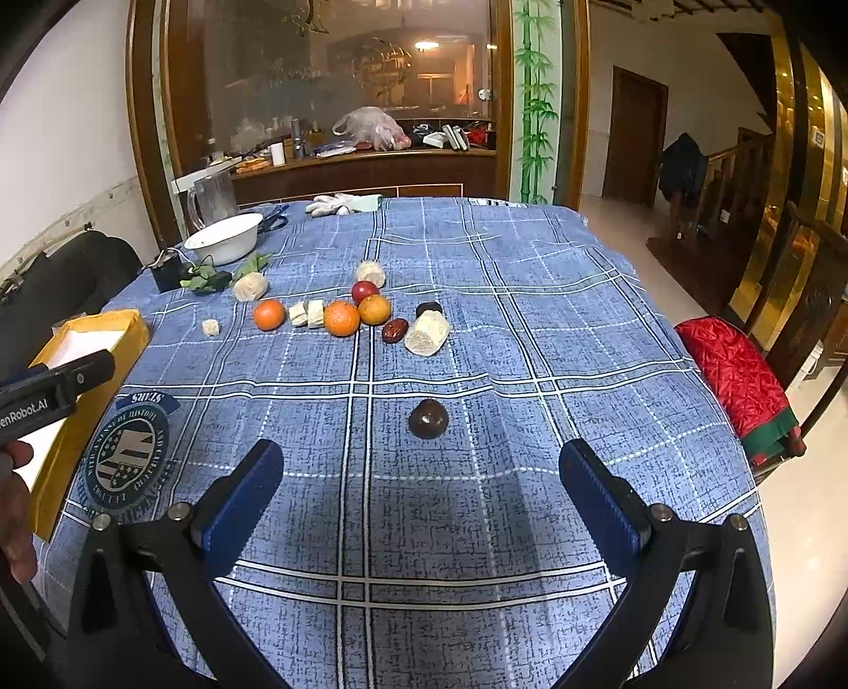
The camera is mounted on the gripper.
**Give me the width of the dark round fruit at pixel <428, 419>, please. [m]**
0.029 meters

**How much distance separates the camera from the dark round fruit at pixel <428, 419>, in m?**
It's roughly 0.216 meters from the lens.

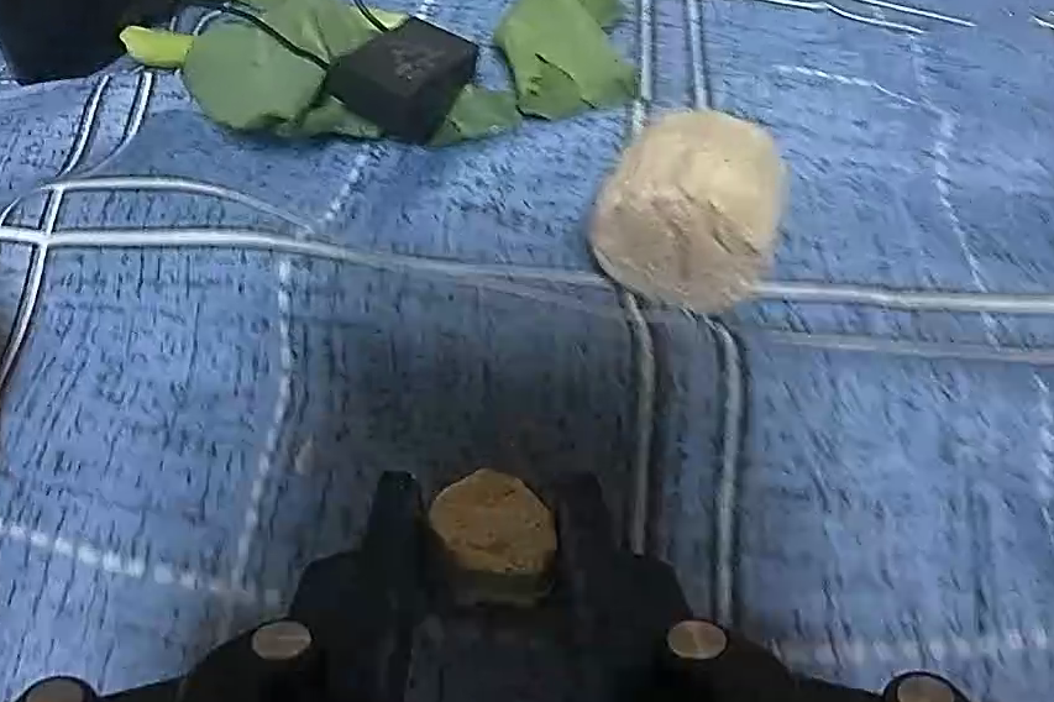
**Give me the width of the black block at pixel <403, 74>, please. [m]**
0.028 meters

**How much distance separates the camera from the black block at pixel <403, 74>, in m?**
It's roughly 0.173 meters from the lens.

